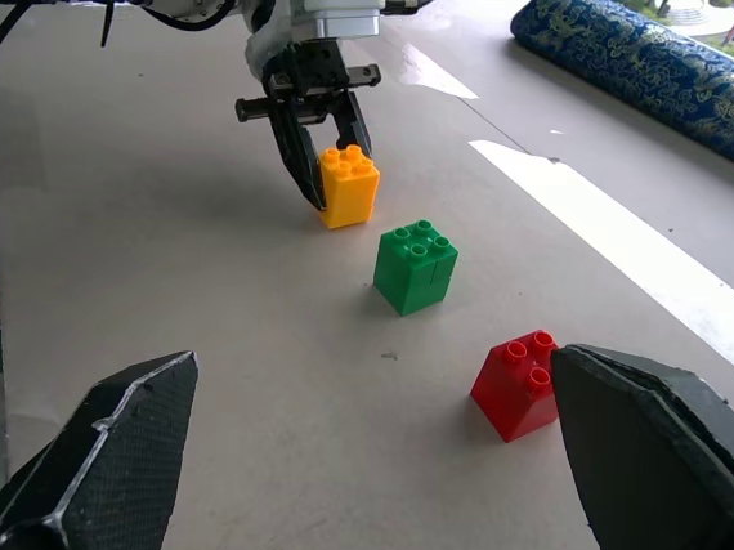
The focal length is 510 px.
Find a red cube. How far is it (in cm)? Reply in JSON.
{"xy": [518, 384], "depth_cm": 21.8}
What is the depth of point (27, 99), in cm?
41.6
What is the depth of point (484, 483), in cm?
21.9
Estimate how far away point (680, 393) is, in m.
0.070
